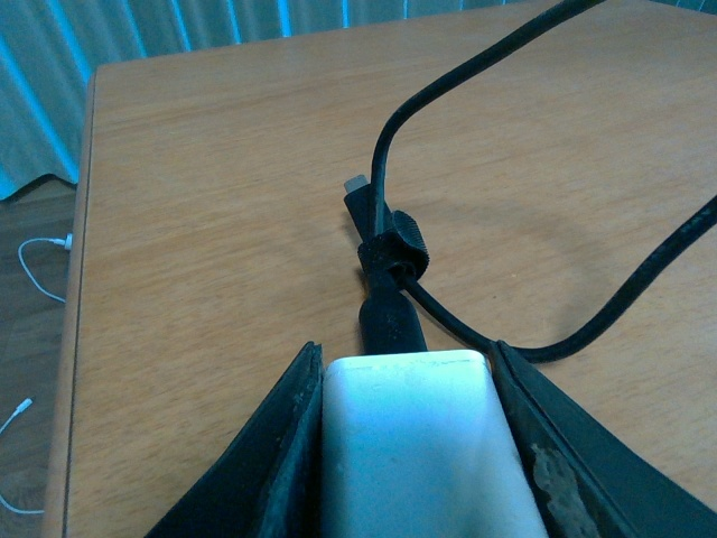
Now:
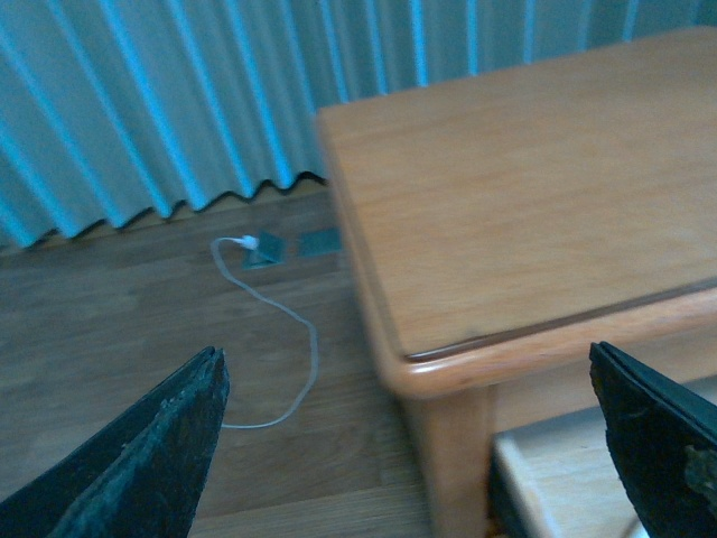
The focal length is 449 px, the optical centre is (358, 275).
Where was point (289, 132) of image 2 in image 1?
hidden
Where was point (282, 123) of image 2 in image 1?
hidden
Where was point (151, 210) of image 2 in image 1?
out of view
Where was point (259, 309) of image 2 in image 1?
hidden
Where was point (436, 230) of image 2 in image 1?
[259, 319]
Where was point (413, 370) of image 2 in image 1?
out of view
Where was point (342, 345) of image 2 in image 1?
hidden
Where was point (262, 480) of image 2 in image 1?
out of view
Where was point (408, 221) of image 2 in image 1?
[206, 293]
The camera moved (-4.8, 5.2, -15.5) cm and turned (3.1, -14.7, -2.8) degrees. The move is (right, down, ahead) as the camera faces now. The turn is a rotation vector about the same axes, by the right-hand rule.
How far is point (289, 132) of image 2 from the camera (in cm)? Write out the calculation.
Match in image 1: hidden, so can't triangulate
Depth by eye ≈ 148.5 cm
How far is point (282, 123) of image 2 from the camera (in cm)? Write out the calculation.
Match in image 1: hidden, so can't triangulate
Depth by eye ≈ 146.2 cm
